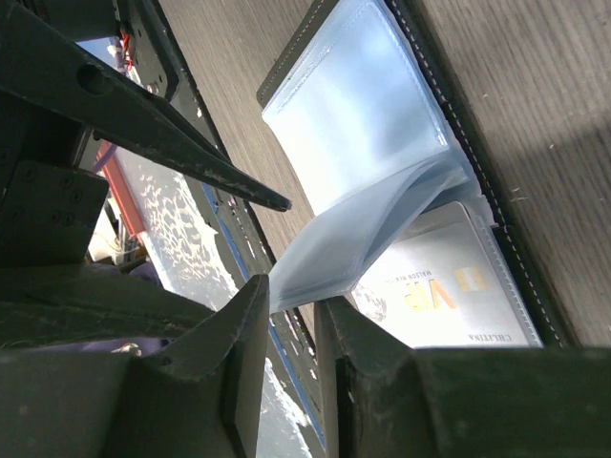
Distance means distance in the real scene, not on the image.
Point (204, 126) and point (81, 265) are 16.8 cm apart.
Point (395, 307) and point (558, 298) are 6.7 cm apart.
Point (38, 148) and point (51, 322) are 6.4 cm apart.
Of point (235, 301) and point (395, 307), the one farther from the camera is point (395, 307).
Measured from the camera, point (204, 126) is 30.9 cm away.
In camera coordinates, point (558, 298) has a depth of 12.5 cm.
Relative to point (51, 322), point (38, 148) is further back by 2.3 cm.
